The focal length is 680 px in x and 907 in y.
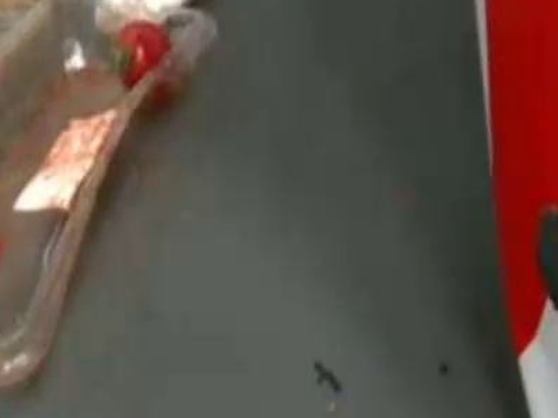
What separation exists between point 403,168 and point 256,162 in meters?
0.067

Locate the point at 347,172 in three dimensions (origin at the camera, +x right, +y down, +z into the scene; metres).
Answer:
(0.030, -0.012, 0.313)

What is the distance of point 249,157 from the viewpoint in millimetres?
325

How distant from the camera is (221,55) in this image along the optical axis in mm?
385

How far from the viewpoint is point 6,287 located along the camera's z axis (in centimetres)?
26.9

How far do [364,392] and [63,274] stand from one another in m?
0.118

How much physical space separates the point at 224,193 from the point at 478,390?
12.9 cm

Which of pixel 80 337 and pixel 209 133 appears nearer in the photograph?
pixel 80 337

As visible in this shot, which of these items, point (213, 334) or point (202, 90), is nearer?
point (213, 334)

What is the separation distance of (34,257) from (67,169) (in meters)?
0.044

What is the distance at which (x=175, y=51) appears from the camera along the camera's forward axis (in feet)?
1.140

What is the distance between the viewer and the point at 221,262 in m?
0.281

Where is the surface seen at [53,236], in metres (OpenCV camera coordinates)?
(-0.094, 0.009, 0.276)

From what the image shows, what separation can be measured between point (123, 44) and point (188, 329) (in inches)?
5.82

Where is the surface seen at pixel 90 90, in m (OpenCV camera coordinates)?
(-0.102, -0.048, 0.360)

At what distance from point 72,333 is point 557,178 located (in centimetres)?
17.7

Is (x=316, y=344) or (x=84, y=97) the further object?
(x=84, y=97)

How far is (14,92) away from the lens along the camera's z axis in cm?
34.7

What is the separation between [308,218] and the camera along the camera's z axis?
0.969 ft

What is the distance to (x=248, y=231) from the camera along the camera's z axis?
11.50 inches

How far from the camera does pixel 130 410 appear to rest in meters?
0.237
